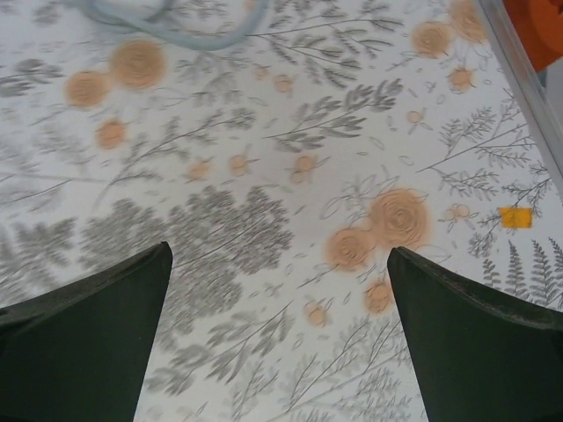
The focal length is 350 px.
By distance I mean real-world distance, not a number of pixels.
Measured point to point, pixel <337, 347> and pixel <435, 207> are 12 centimeters apart.
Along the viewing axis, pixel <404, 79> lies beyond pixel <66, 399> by 18 centimeters.
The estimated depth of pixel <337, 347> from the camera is 24 centimeters.
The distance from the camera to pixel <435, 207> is 25 centimeters.
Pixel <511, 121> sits 26 centimeters from the camera.
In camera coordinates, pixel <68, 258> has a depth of 23 centimeters.
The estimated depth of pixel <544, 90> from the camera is 28 centimeters.
